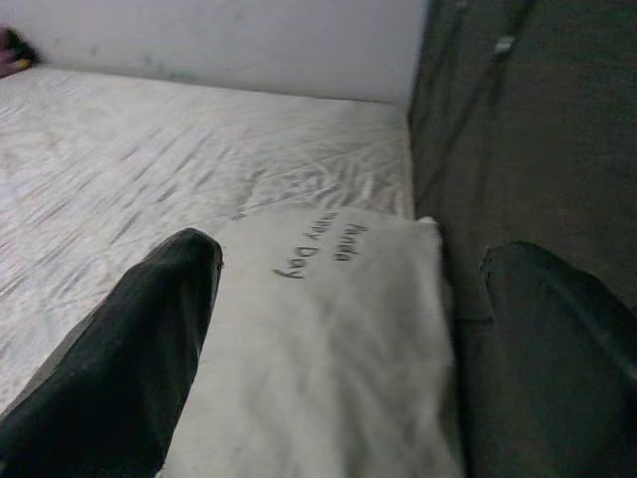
Depth to the spot at <576, 202>, please. Roughly is fine. 8 inches
Depth to the spot at <240, 167>, please. Roughly is fine. 36 inches
Depth to the spot at <20, 187>, please. Roughly is fine. 31 inches
Depth to the spot at <605, 203>, please. Roughly is fine. 8 inches
Depth to the spot at <33, 243>, please. Roughly is fine. 26 inches
Depth to the spot at <522, 263>, please. Roughly is fine. 3 inches
